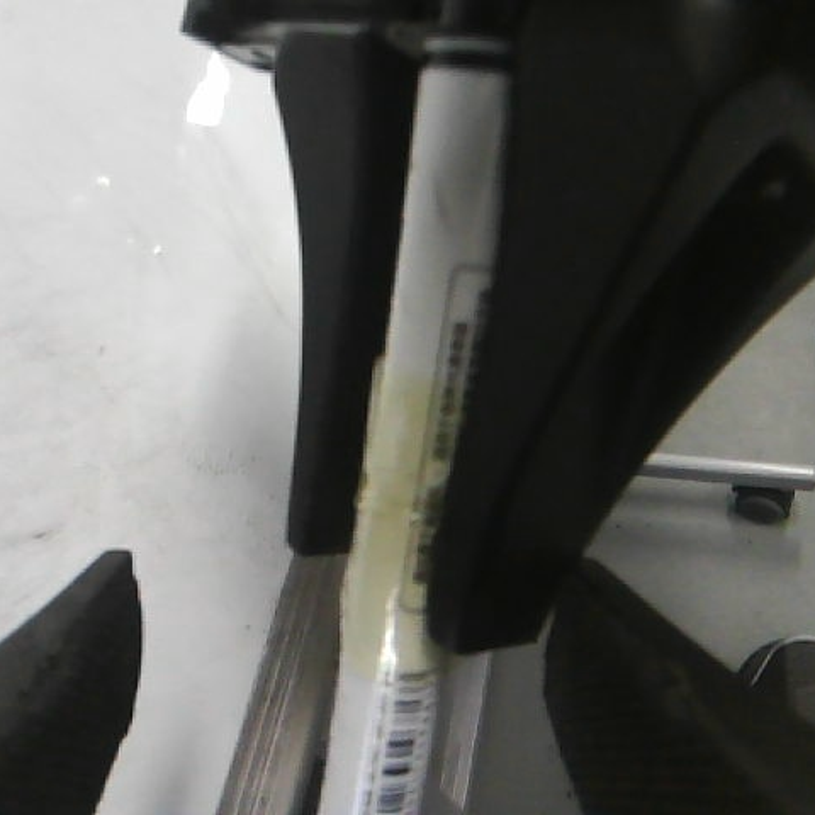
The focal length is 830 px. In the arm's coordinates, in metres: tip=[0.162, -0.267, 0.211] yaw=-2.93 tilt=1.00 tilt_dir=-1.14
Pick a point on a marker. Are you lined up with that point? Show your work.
Marker: pixel (444, 253)
Spot straight below the gripper: (343, 611)
Gap right in the image ≈ 0.023 m
Gap up in the image ≈ 0.030 m
Image right, in the arm's axes = (cos(yaw), sin(yaw)) = (cos(-2.93), sin(-2.93)) = (-0.978, -0.210)
Image up, in the arm's axes = (-sin(yaw), cos(yaw)) = (0.210, -0.978)
Move = gap right * image right + gap up * image up = 0.023 * (-0.978, -0.210) + 0.030 * (0.210, -0.978) = (-0.016, -0.034) m
Target = tip + move = (0.162, -0.267) + (-0.016, -0.034) = (0.146, -0.301) m
Distance to move = sqrt((-0.016)^2 + (-0.034)^2) = 0.038 m
Lined up (within 0.02 m)? 0.038 >= 0.02, so no
